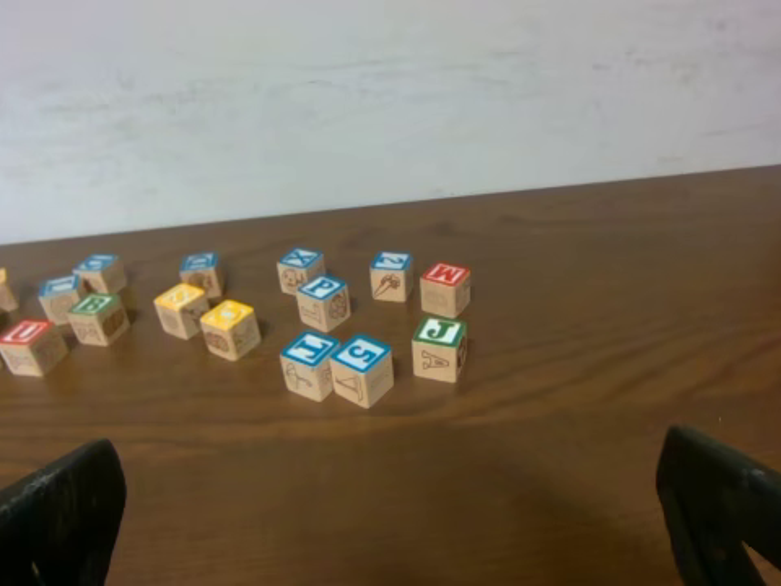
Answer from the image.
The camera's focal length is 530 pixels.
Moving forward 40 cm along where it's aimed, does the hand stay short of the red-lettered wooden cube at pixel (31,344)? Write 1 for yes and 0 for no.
0

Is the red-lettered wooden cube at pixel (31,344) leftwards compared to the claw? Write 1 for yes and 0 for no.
1

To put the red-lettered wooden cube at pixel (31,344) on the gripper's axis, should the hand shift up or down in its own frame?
down

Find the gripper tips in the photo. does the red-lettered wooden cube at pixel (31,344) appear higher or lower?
higher

